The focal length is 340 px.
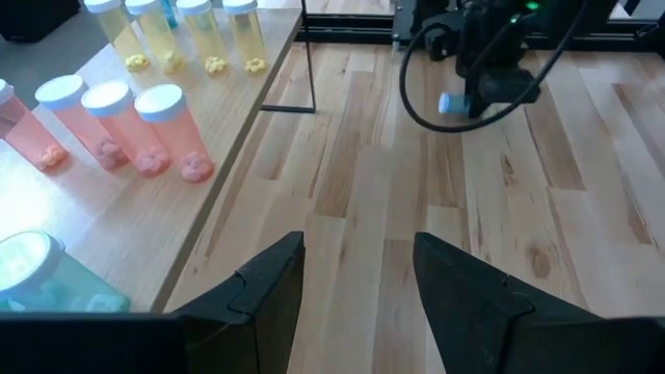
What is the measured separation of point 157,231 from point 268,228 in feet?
0.569

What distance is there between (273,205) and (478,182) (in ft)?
0.792

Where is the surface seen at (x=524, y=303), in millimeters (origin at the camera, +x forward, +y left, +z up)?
(63, -36, -21)

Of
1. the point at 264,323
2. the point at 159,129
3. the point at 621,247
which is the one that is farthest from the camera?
the point at 621,247

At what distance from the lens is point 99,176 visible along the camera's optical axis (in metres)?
0.237

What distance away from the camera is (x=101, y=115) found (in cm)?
19.0

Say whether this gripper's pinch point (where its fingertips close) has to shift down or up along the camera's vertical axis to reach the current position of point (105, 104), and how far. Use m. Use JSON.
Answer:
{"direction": "up", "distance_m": 0.067}

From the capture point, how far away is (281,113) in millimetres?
496

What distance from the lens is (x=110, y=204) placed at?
0.721 feet

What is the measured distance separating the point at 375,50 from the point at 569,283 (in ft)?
1.500

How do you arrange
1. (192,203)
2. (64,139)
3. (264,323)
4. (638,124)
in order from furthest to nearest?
1. (638,124)
2. (64,139)
3. (192,203)
4. (264,323)

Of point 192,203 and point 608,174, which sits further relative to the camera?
point 608,174

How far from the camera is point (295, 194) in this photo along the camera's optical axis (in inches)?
15.74

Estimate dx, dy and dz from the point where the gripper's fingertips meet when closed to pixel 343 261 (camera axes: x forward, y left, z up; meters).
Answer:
(0.234, 0.001, -0.054)

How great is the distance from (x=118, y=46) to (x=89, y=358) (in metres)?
0.360

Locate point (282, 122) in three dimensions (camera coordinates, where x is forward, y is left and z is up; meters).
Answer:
(0.484, 0.076, 0.097)

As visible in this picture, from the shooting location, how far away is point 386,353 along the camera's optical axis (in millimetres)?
288

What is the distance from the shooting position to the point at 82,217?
8.44 inches

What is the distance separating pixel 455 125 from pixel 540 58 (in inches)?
8.91

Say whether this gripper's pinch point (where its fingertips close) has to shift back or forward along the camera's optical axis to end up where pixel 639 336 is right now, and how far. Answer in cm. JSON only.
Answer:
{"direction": "back", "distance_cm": 7.1}

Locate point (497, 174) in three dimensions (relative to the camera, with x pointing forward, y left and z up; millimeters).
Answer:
(401, -194, 19)

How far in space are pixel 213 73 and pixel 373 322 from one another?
271 mm

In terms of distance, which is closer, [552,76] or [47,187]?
[47,187]

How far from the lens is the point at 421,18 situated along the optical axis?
563 millimetres

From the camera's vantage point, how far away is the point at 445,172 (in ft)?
1.331

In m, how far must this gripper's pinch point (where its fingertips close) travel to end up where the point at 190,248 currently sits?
0.137

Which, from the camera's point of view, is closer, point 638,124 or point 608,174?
point 608,174
